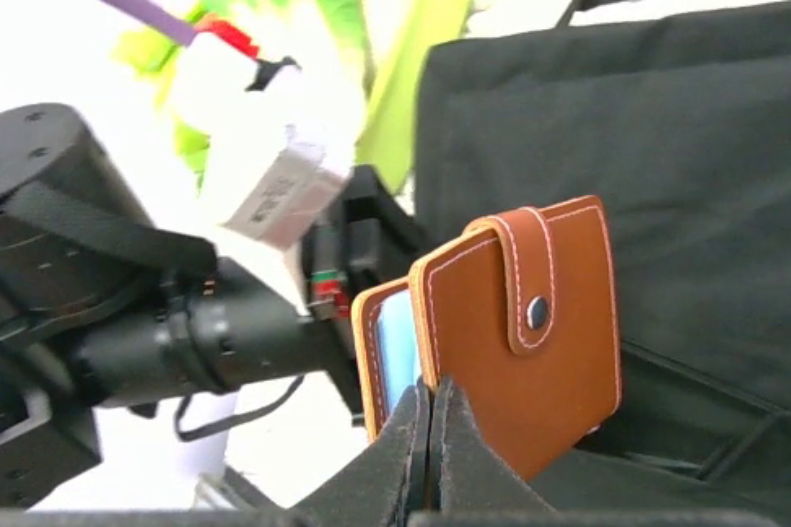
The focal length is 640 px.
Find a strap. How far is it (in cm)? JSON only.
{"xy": [38, 205], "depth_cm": 19.3}
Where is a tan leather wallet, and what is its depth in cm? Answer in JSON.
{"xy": [515, 311], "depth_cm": 16.3}
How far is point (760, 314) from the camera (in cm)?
25.5
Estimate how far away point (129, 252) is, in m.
0.216
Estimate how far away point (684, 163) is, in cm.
29.7
